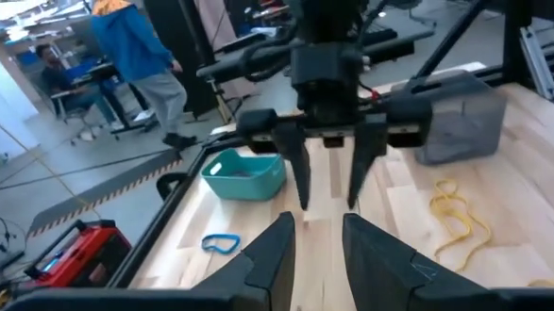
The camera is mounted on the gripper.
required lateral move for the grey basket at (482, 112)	right
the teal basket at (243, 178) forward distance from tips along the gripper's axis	38 centimeters
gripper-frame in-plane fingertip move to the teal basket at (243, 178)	left by 9 centimeters / down by 13 centimeters
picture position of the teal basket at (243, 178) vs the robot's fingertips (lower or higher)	higher
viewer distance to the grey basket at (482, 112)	43 centimeters
